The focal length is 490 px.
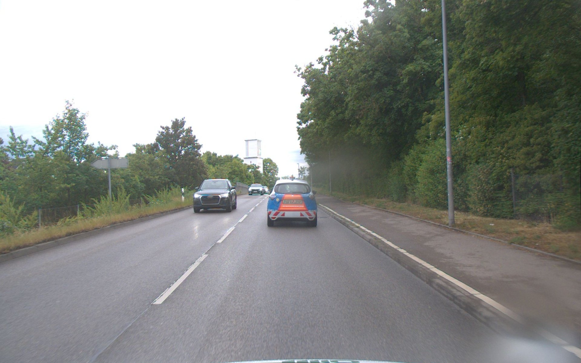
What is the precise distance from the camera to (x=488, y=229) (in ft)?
39.4

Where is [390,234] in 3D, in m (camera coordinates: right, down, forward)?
(2.48, 1.39, 12.70)

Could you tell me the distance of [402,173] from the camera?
89.7ft

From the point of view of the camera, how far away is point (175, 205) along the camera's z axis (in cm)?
2544

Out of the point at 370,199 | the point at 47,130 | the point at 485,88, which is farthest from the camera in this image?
the point at 370,199

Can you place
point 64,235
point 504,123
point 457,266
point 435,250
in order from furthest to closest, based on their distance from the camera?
point 504,123
point 64,235
point 435,250
point 457,266

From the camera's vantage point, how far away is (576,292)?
599 cm

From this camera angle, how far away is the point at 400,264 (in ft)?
29.4

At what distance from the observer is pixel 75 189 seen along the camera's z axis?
2910cm

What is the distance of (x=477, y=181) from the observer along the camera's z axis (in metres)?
15.3

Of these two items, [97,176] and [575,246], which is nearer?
[575,246]

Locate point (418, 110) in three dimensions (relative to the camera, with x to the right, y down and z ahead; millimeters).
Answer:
(6210, -3273, 24516)

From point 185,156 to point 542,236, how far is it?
35.4 meters

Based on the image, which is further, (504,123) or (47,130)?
(47,130)

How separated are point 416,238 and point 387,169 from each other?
71.9 feet

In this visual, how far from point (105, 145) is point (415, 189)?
20514 millimetres

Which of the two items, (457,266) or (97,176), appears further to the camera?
(97,176)

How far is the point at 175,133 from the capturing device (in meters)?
40.0

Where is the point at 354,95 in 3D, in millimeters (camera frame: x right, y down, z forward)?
(3210, -4341, 26639)

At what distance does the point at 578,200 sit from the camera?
10.9m

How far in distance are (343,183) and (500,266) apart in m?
42.5

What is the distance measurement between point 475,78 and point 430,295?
33.6 ft

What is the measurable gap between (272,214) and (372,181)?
66.4ft
